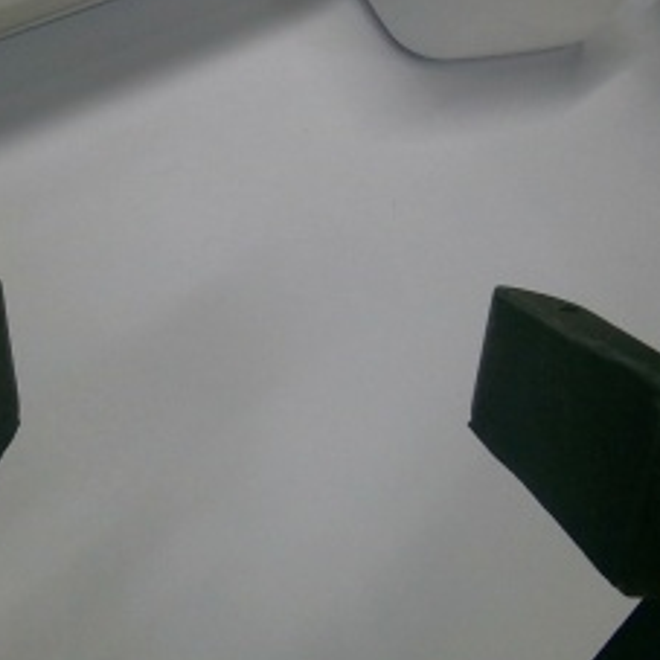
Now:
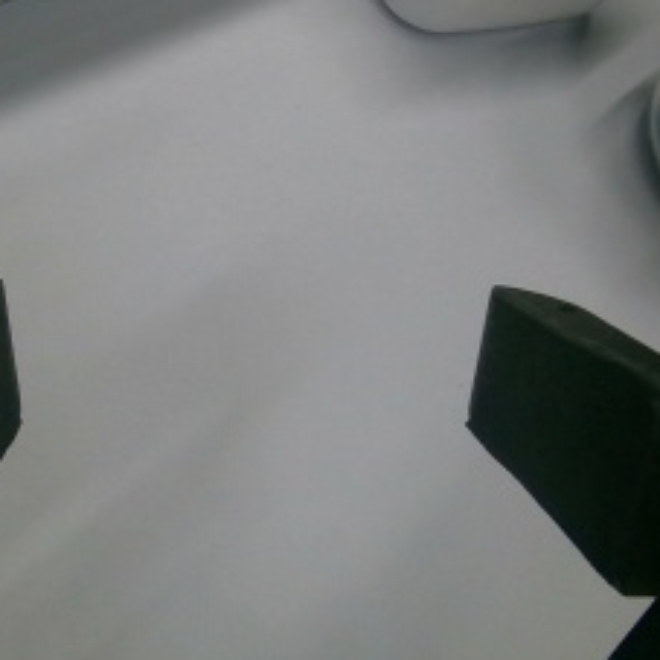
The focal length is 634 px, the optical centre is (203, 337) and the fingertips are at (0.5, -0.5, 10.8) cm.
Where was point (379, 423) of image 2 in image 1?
[384, 424]
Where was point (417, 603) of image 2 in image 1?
[420, 600]
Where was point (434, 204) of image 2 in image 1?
[439, 220]
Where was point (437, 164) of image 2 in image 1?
[442, 182]
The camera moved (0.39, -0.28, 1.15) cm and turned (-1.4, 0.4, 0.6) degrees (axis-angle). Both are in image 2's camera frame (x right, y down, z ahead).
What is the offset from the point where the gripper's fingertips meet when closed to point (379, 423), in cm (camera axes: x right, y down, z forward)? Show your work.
Same point in image 1: (384, 424)
Lens distortion: small, but the shift is too small to rely on once the turn is undone
Depth ≈ 19.6 cm
Right of the camera = (x − centre x) × depth ÷ focal length = (379 − 203) × 19.6 ÷ 634 = 5.4 cm
Down from the camera = (y − centre y) × depth ÷ focal length = (423 − 337) × 19.6 ÷ 634 = 2.7 cm
From the fingertips = (right, down, depth) − fingertips = (5.4, 2.7, 19.6) − (0.5, -0.5, 10.8) = (4.9, 3.2, 8.8) cm
Would the fingertips close on that exact spot? no
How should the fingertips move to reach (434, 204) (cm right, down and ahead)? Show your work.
Same point in image 1: (439, 220)
Lens distortion: small
Without the rotation = (439, 220) rotated by (1.4, -0.4, -0.6) degrees = (434, 202)
Shift in y = 202 − 204 = -2 px, too small to triangulate
Depth ≈ 23.6 cm
Right of the camera = (x − centre x) × depth ÷ focal length = (434 − 203) × 23.6 ÷ 634 = 8.6 cm
Down from the camera = (y − centre y) × depth ÷ focal length = (204 − 337) × 23.6 ÷ 634 = -5.0 cm
From the fingertips = (right, down, depth) − fingertips = (8.6, -5.0, 23.6) − (0.5, -0.5, 10.8) = (8.1, -4.5, 12.8) cm
Would the fingertips close on that exact spot? no
